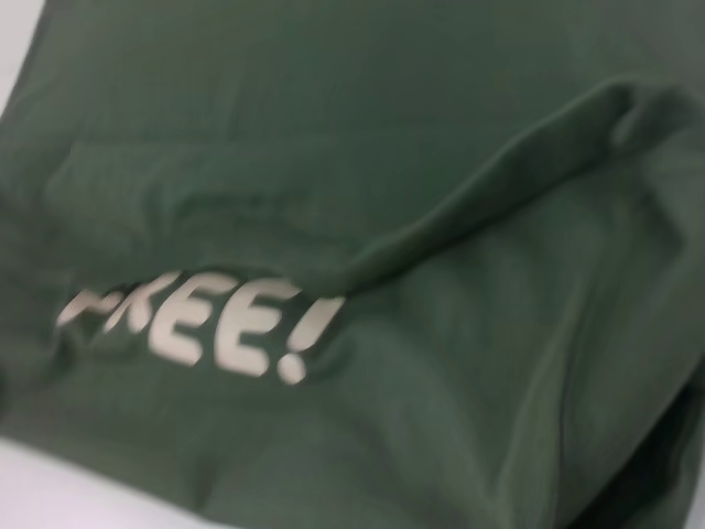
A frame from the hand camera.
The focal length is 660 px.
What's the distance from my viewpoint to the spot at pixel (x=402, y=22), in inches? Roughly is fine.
14 in or so.
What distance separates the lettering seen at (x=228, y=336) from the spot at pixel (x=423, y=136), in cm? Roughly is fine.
Around 14 cm, point to point.
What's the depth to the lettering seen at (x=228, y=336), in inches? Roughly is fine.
It's 13 in away.
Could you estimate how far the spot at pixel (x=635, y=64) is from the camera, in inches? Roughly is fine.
That's 11 in.
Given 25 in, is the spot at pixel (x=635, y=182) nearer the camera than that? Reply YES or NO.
YES
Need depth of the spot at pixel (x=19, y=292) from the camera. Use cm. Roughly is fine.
Approximately 43 cm.
